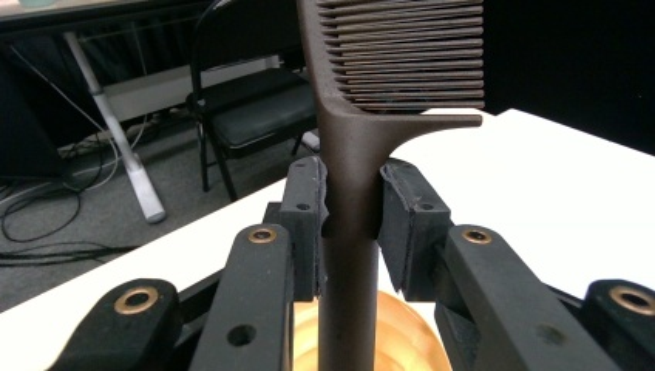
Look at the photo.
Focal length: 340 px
- depth at the spot at pixel (x=98, y=215): 4.4 ft
- closer: the spot at pixel (x=57, y=108) or the spot at pixel (x=597, y=155): The spot at pixel (x=597, y=155)
- distance from camera to the spot at pixel (x=419, y=336): 0.5 ft
- camera-to-spot at pixel (x=111, y=218) distance: 4.3 ft
